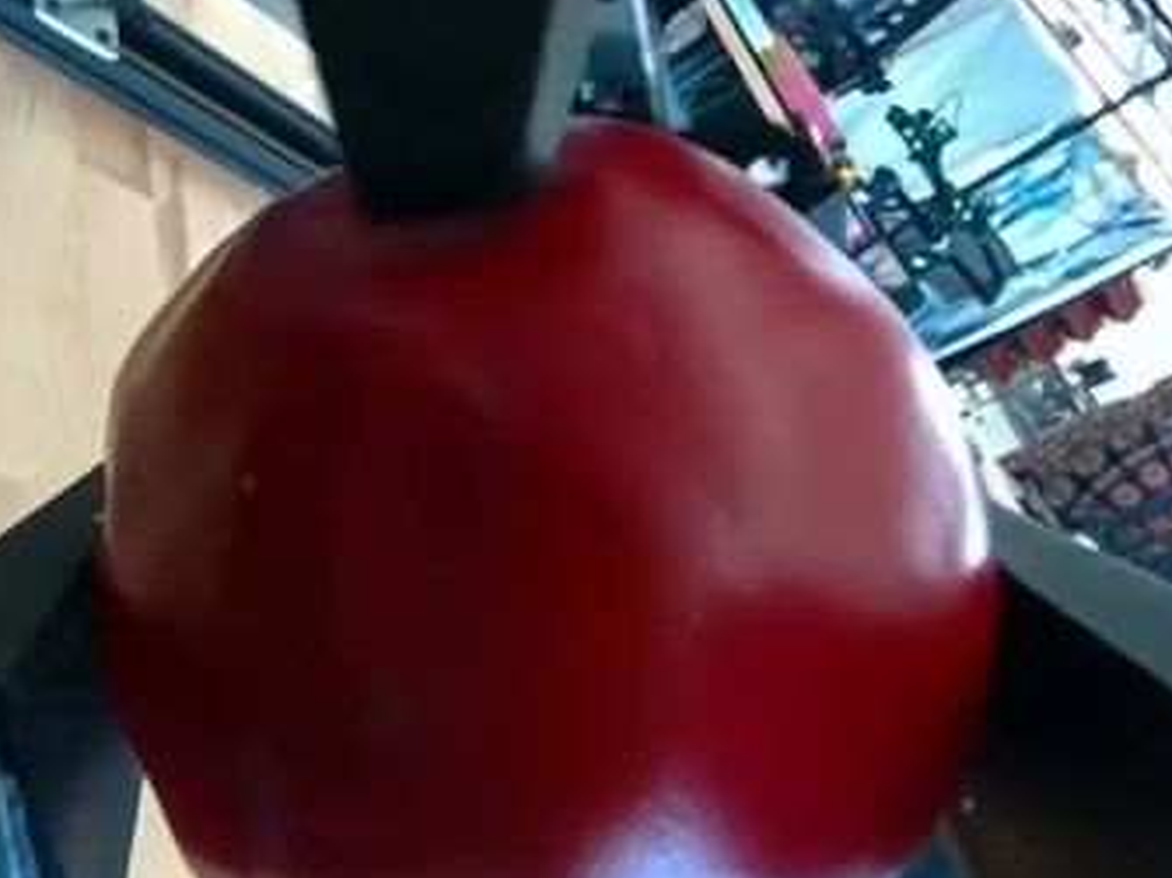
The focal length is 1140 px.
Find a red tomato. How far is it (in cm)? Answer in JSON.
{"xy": [547, 578], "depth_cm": 6.7}
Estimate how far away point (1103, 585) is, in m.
0.081
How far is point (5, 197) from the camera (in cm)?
50.1
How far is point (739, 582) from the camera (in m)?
0.068
